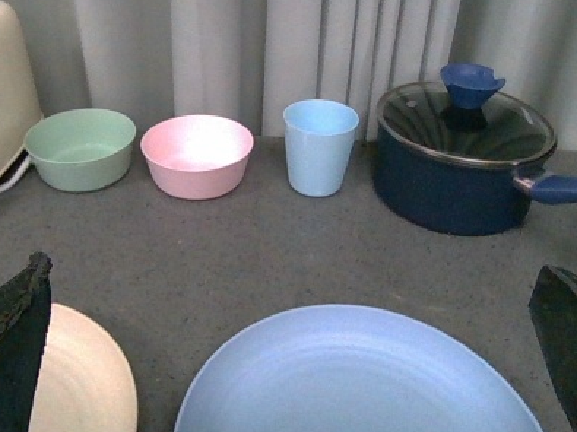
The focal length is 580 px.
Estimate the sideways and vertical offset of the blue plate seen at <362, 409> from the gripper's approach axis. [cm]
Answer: right: 7.4 cm / down: 27.0 cm
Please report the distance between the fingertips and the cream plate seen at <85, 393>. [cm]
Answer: 33.2 cm
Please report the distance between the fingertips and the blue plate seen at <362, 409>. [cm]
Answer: 32.9 cm
